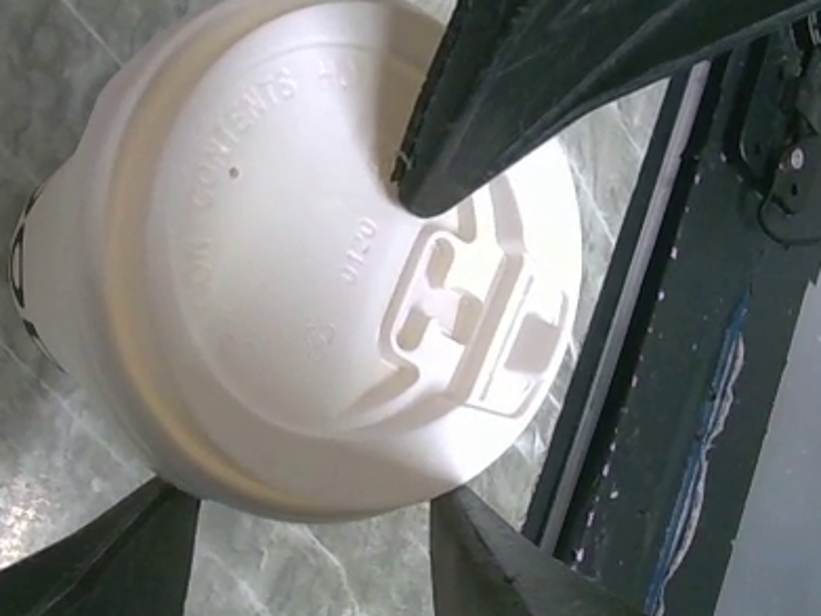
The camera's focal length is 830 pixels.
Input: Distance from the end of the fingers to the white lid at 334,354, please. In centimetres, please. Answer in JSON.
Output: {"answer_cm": 3.6}
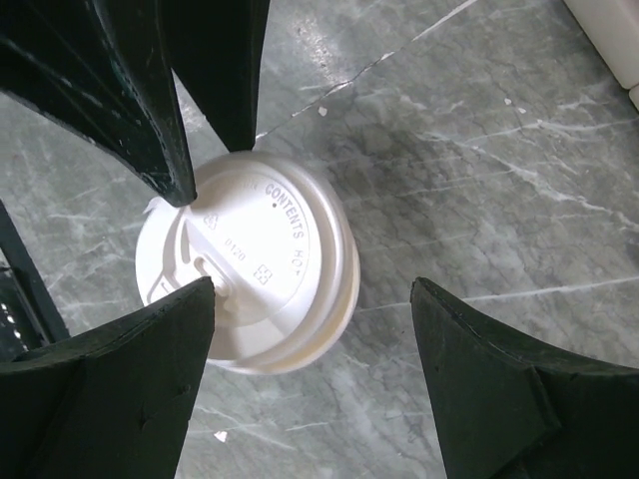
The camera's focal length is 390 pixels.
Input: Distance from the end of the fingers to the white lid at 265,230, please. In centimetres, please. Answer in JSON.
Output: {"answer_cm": 2.8}
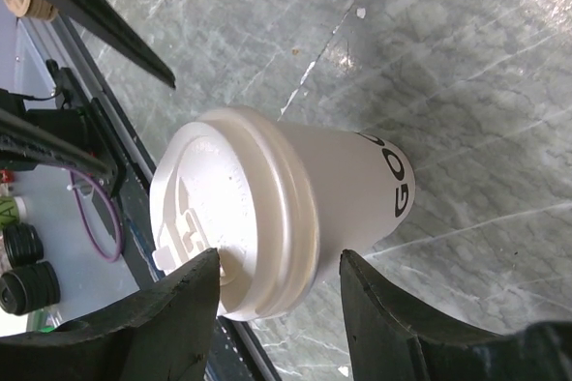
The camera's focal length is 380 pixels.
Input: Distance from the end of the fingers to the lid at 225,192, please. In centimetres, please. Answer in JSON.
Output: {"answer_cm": 3.4}
